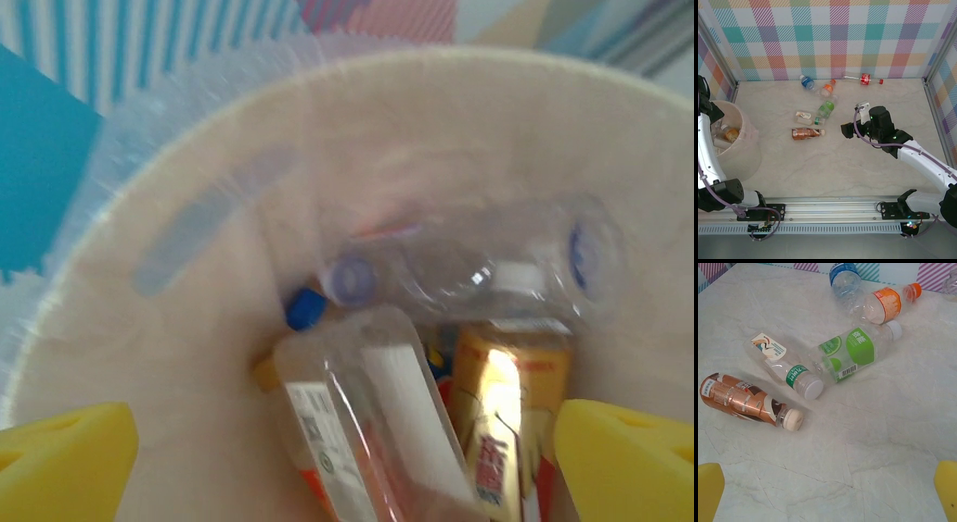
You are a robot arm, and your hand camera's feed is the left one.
end effector approach offset of the yellow-label bottle at (505, 420) (inches): 4.0
the yellow-label bottle at (505, 420) lateral offset from jaws (inches; count right as positive): 3.5
